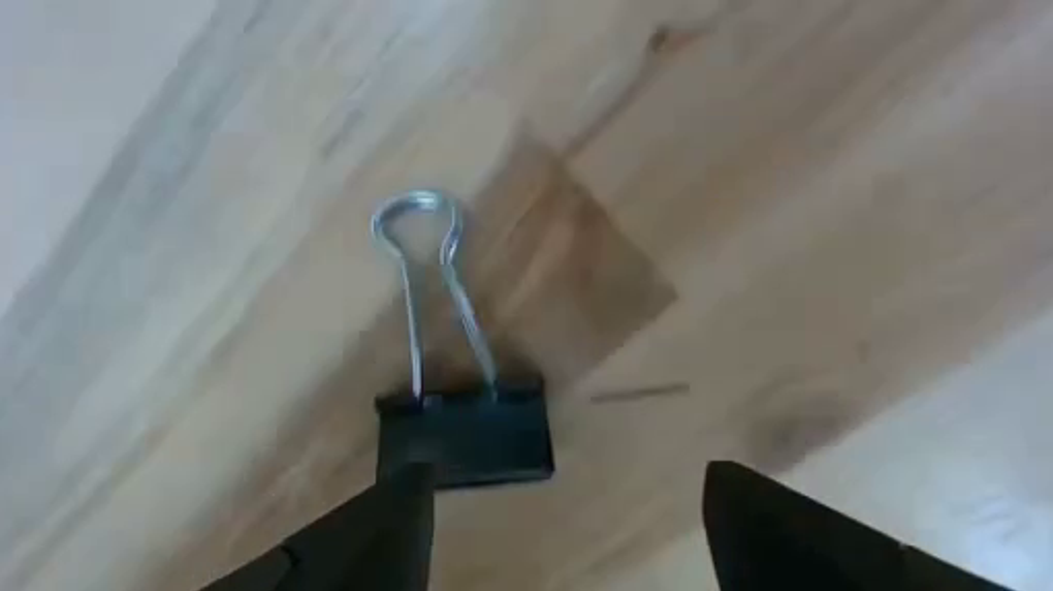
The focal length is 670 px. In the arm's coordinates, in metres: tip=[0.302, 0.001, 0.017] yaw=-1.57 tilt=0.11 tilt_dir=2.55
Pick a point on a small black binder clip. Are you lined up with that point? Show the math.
Small black binder clip: pixel (473, 430)
Spot straight below the gripper: (572, 419)
Error right in the picture ~ -0.019 m
Error up in the picture ~ 0.000 m
Picture right, in the arm's axes = (cos(yaw), sin(yaw)) = (cos(-1.57), sin(-1.57)) = (0.001, -1.000)
Picture up, in the arm's axes = (-sin(yaw), cos(yaw)) = (1.000, 0.001)
Move = error right * picture right + error up * picture up = -0.019 * (0.001, -1.000) + 0.000 * (1.000, 0.001) = (0.000, 0.019) m
Goal = tip + move = (0.302, 0.001) + (0.000, 0.019) = (0.302, 0.020) m
Length of the move = sqrt(0.000**2 + 0.019**2) = 0.019 m
Lined up (within 0.02 m)? 0.019 < 0.02, so yes
